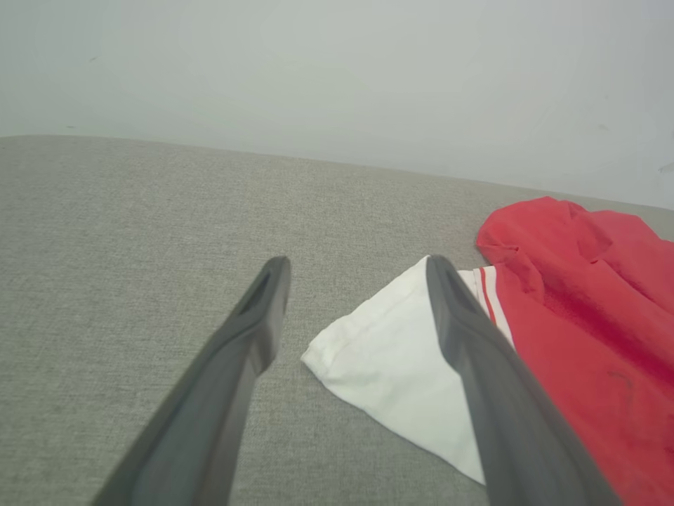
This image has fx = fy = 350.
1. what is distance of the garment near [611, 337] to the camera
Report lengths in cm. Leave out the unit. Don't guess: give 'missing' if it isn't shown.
22.0
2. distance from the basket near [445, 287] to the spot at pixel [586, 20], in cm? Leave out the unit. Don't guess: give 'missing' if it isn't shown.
missing
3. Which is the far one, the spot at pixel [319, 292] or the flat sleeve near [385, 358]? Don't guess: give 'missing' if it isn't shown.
spot at pixel [319, 292]
